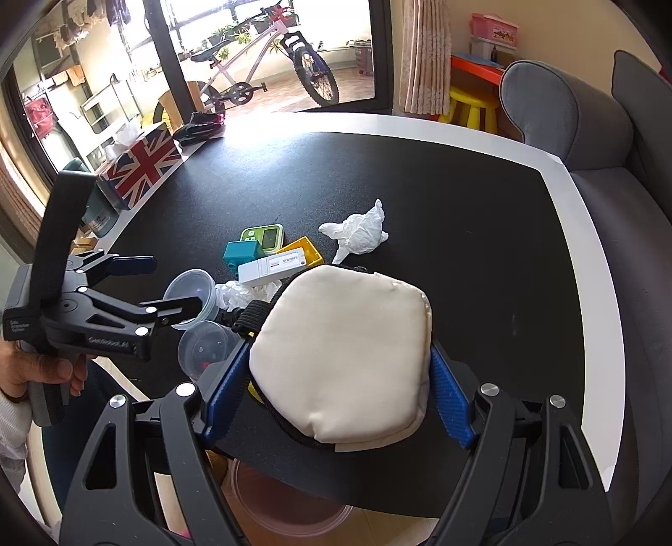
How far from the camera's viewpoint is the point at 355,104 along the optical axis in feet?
4.162

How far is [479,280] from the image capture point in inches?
8.19

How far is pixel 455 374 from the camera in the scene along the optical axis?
0.271 feet

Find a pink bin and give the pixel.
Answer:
(290, 508)

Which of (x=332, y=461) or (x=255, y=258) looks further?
(x=255, y=258)

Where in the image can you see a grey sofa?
(588, 125)

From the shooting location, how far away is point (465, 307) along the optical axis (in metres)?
0.197

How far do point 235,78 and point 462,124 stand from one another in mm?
1345

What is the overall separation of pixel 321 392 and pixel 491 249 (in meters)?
0.223

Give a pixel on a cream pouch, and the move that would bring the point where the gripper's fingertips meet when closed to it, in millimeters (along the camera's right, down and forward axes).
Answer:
(345, 356), offset (3, -4, -32)

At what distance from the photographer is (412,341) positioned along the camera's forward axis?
9.8 centimetres

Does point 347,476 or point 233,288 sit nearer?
point 347,476

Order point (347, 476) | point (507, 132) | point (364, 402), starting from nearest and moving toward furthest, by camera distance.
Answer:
point (364, 402) → point (347, 476) → point (507, 132)

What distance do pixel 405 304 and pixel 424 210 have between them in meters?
0.186

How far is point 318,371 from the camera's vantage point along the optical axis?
94mm

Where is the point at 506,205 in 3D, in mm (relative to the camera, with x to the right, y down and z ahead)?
(209, -83, 258)

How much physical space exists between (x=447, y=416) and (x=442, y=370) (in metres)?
0.018

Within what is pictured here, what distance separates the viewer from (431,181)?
29.1 cm

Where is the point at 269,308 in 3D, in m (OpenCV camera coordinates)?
(-0.031, 0.017, 0.119)

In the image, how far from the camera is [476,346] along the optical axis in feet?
0.580
